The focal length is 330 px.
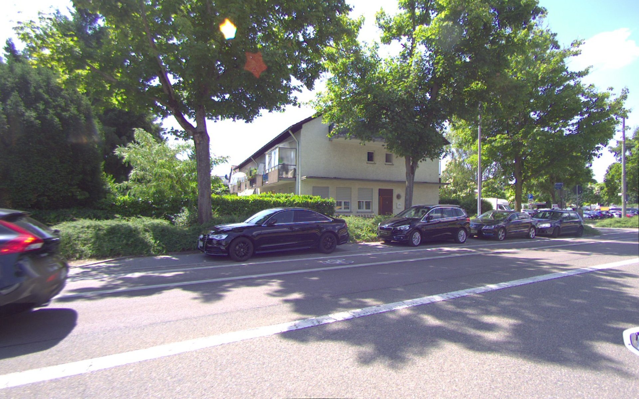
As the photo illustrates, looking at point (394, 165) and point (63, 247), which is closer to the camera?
point (63, 247)

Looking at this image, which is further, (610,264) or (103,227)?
(610,264)

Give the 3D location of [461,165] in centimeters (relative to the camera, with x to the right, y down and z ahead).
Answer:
(1361, -345, 3189)

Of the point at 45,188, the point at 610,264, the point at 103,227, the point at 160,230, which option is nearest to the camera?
the point at 103,227

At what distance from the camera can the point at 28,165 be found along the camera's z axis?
11.5m

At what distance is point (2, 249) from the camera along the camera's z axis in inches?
130

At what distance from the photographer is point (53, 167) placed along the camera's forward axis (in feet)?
39.3

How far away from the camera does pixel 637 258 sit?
922cm

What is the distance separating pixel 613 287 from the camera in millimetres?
5890

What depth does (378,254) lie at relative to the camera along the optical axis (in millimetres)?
9836

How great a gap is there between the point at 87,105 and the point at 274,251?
10.4 m

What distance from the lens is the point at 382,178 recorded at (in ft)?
77.8

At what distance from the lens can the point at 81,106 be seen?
13.6 metres

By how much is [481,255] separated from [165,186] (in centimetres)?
1391

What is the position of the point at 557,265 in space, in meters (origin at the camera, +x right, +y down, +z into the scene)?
(5.74, 1.49, 7.98)

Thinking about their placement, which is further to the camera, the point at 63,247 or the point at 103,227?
the point at 103,227

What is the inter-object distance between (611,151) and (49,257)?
45130mm

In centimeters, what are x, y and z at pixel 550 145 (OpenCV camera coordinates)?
(1351, -320, 1936)

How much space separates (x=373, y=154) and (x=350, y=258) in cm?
1692

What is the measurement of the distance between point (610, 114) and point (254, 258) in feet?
77.0

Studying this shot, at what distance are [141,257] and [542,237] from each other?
675 inches

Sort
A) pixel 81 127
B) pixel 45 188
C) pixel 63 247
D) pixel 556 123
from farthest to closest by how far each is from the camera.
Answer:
pixel 556 123, pixel 81 127, pixel 45 188, pixel 63 247

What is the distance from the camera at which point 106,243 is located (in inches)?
155
